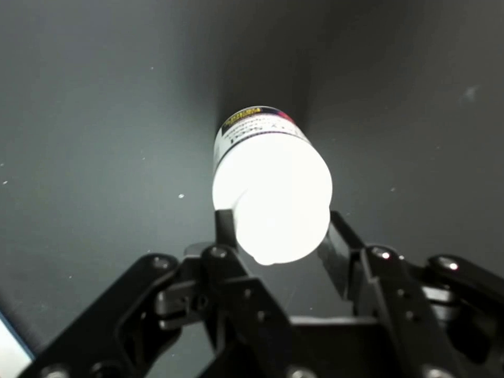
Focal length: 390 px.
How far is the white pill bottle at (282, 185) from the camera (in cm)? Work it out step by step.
Physical size ≈ 5.2 cm
Edges: (212, 185), (332, 185)
Apparent size = 332 − 212 = 120 px
Depth = focal length × physical size / apparent size = 390 × 5.2 / 120 = 16.9 cm
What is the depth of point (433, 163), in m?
0.255
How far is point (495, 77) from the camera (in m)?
0.232
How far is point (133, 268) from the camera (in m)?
0.117
